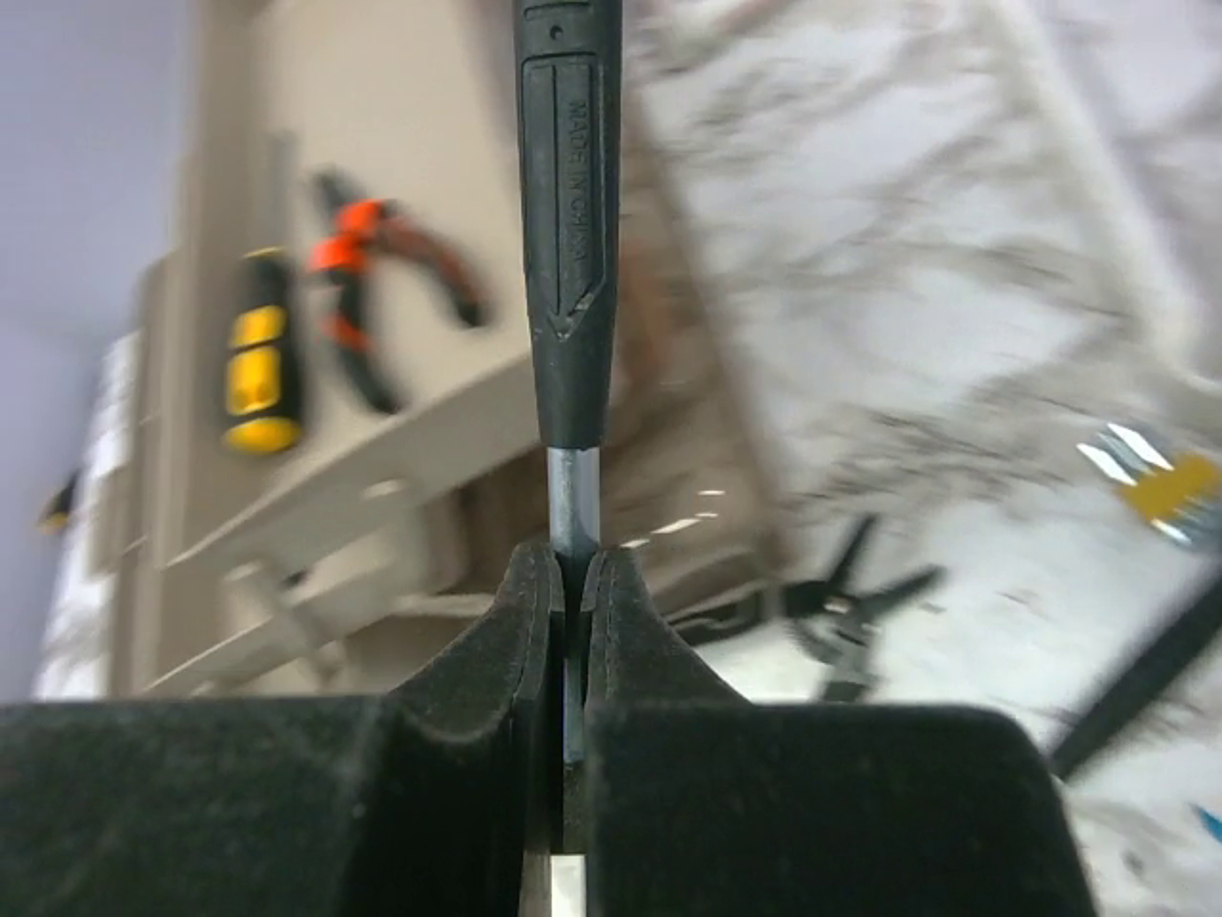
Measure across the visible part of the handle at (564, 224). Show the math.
Real span ≈ 1.6 cm
Opposite edges: (524, 224), (617, 224)
Apparent span = 617 − 524 = 93 px
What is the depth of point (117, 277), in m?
0.798
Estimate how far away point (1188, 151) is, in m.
0.352
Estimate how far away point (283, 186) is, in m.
0.376
